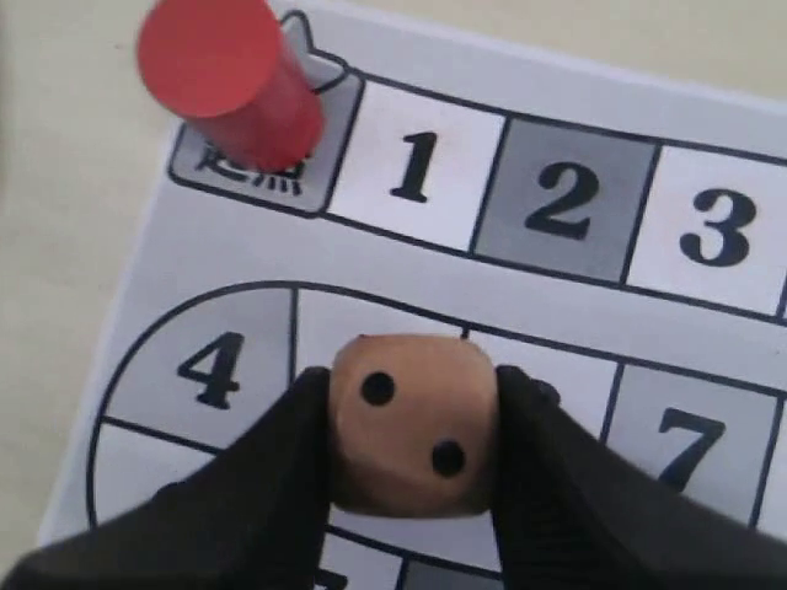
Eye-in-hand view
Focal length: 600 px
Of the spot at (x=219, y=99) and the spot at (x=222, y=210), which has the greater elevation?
Of the spot at (x=219, y=99) and the spot at (x=222, y=210), the spot at (x=219, y=99) is higher.
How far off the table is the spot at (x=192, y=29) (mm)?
The spot at (x=192, y=29) is 54 mm above the table.
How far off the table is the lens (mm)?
The lens's height over the table is 185 mm.
